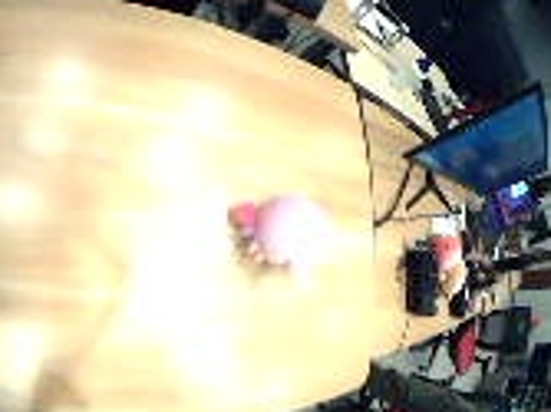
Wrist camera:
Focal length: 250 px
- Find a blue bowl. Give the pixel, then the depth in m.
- I don't see a blue bowl.
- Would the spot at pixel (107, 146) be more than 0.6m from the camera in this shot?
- no
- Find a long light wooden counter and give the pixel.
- (84, 173)
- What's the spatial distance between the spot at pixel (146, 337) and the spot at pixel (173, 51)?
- about 0.478m
